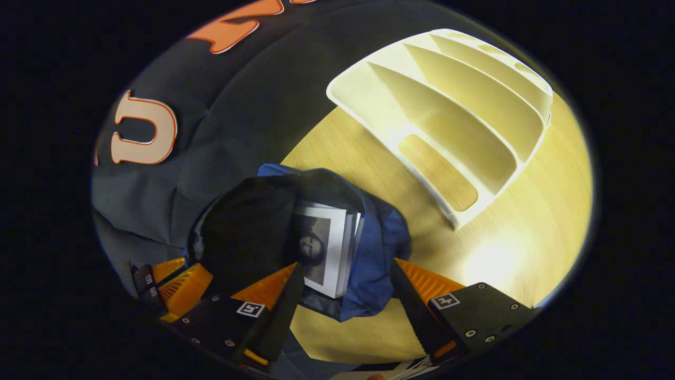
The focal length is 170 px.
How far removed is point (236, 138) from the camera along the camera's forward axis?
0.36 metres

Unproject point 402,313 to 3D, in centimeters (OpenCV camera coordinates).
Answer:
(12.3, 26.1, 22.8)

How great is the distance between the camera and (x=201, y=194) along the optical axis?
1.239 ft

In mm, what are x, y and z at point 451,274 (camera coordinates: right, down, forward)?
(195, 157, 210)

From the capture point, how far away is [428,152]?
0.28m

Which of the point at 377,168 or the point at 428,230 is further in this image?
the point at 377,168

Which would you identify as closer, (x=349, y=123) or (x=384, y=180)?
(x=384, y=180)

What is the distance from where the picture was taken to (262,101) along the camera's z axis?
1.115ft

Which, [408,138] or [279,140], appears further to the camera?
[279,140]

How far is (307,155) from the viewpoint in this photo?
47.6 cm

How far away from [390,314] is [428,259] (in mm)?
152

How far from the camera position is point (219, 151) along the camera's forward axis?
35.0 cm

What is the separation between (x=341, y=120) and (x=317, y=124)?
0.11 meters

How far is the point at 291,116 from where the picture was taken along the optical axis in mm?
432

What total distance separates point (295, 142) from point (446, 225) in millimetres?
495

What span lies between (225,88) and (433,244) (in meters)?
0.57

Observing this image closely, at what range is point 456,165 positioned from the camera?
0.25m

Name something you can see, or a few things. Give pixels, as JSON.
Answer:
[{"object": "desk", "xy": [527, 222]}, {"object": "white bookshelf", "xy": [448, 105]}]
